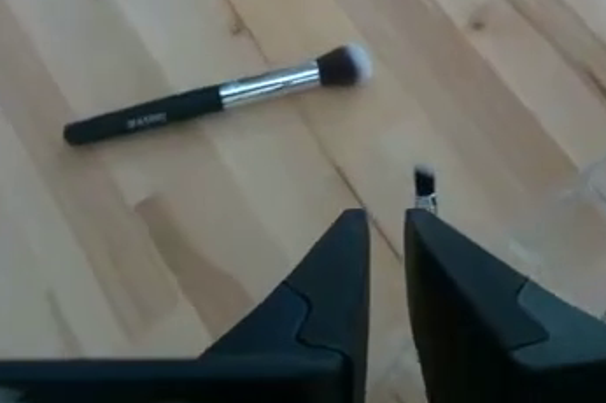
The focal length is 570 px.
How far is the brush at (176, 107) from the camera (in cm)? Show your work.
Physical size ≈ 14.0 cm
Endpoints: (63, 136), (369, 60)
Size in pixels = √((369 − 63)² + (136 − 60)²) = 315 px
Distance from the camera = focal length × physical size / size in pixels = 570 × 14.0 / 315 = 25.3 cm
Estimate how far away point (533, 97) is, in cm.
28.0
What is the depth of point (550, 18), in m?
0.297
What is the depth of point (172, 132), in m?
0.260
